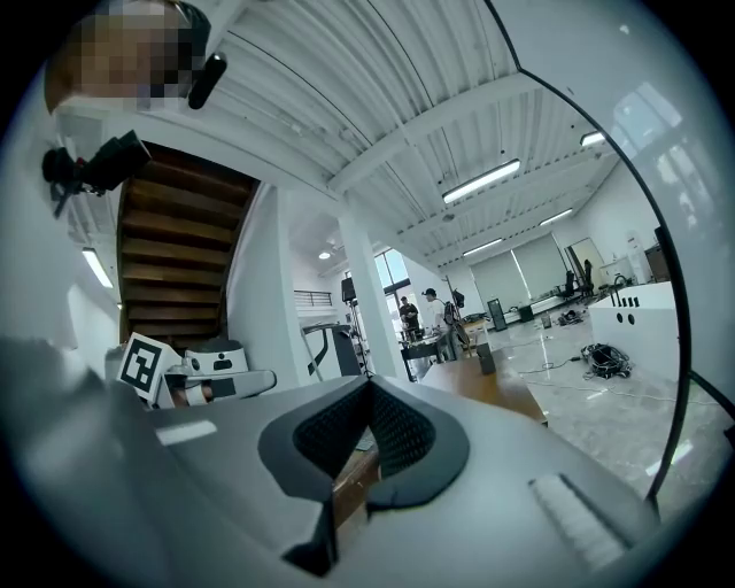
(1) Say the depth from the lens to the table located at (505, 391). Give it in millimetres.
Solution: ~572 millimetres
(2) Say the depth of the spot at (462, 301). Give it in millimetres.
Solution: ~2481 millimetres
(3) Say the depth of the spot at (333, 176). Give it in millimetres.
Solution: ~1772 millimetres
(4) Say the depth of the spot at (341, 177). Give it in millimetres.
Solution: ~1679 millimetres
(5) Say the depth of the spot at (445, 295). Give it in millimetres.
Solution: ~5768 millimetres
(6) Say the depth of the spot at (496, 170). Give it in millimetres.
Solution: ~1593 millimetres
